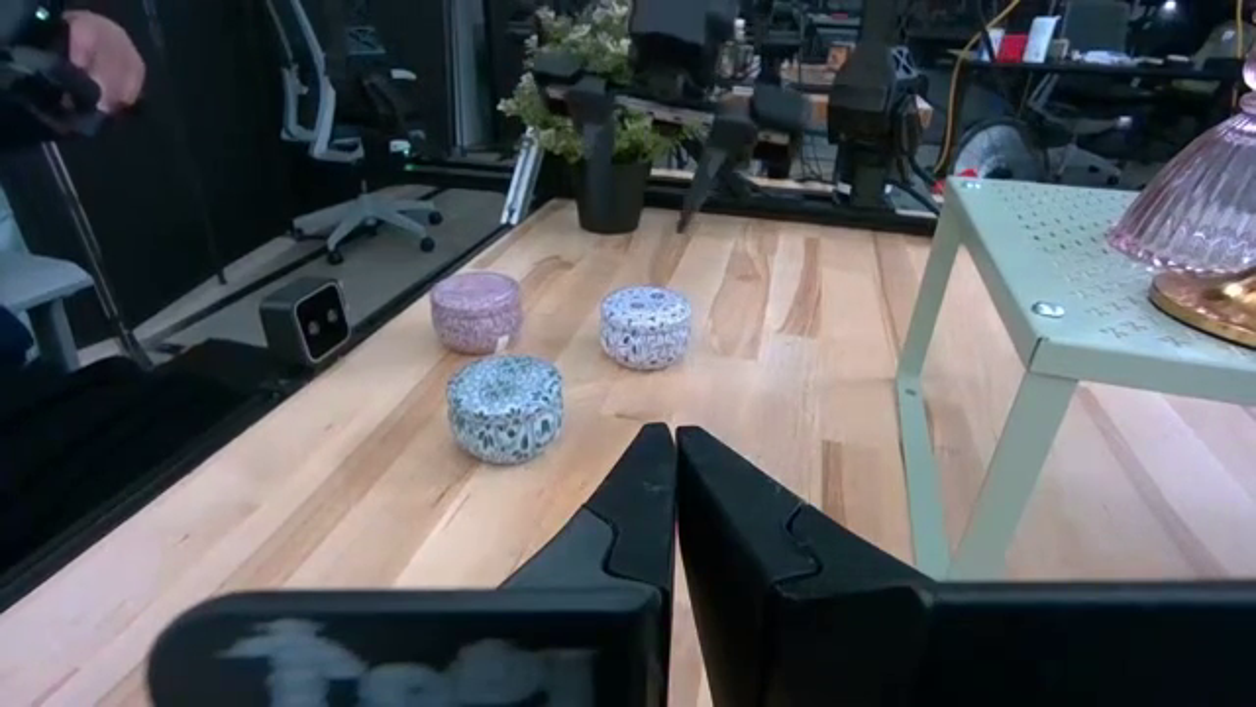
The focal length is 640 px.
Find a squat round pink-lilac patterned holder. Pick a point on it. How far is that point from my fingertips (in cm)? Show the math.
Where the fingertips would meet: pixel (688, 465), depth ~ 10.9 cm
Squat round pink-lilac patterned holder: pixel (477, 307), depth ~ 42.7 cm
Ahead = object depth - fingertip depth = 42.7 - 10.9 = 31.8 cm
Right of the fingertips ~ -10.9 cm
Down from the fingertips ~ -5.1 cm
Distance = sqrt(ahead**2 + right**2 + down**2) = sqrt(31.8**2 + (-10.9)**2 + (-5.1)**2) = 34.0 cm
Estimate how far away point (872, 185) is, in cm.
70.4
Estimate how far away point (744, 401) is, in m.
0.41
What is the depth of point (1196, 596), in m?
0.04
